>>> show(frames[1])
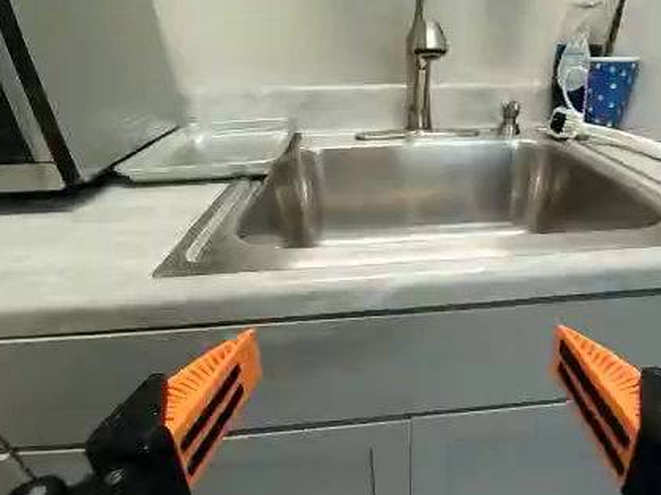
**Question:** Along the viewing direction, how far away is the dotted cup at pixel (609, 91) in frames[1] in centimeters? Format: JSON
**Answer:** {"answer_cm": 62.9}

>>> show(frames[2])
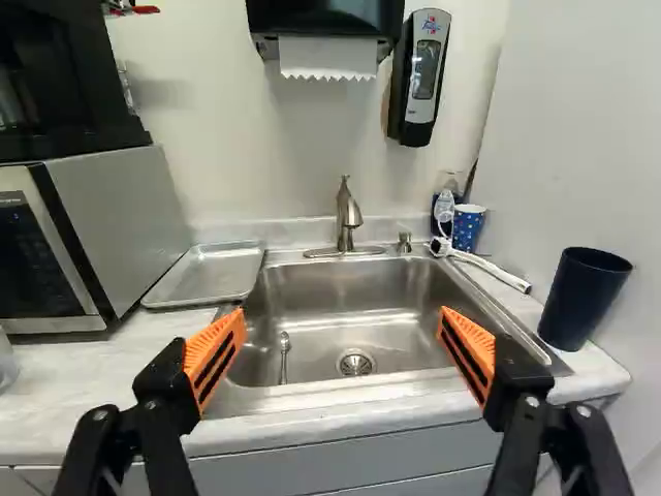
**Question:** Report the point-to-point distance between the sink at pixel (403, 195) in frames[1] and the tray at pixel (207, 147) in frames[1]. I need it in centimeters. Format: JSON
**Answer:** {"answer_cm": 39.1}

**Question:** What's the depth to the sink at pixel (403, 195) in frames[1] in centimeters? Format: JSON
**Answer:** {"answer_cm": 77.4}

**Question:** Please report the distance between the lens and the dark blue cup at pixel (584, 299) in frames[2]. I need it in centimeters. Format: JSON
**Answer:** {"answer_cm": 37.8}

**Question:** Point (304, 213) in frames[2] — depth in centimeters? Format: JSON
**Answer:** {"answer_cm": 83.0}

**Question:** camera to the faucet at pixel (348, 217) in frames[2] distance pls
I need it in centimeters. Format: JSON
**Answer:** {"answer_cm": 53.2}

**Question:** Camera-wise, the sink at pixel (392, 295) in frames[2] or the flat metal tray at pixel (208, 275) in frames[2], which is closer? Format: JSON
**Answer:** {"answer": "flat metal tray"}

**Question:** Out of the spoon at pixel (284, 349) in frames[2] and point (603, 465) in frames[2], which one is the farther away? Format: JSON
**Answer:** {"answer": "spoon at pixel (284, 349) in frames[2]"}

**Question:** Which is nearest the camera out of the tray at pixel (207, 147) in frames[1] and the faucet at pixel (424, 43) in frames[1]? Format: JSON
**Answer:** {"answer": "faucet"}

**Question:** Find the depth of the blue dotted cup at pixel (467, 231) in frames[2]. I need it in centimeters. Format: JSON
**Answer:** {"answer_cm": 72.5}

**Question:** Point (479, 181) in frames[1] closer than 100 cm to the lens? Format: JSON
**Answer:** {"answer": true}

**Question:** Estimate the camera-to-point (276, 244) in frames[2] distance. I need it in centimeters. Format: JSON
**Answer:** {"answer_cm": 83.1}

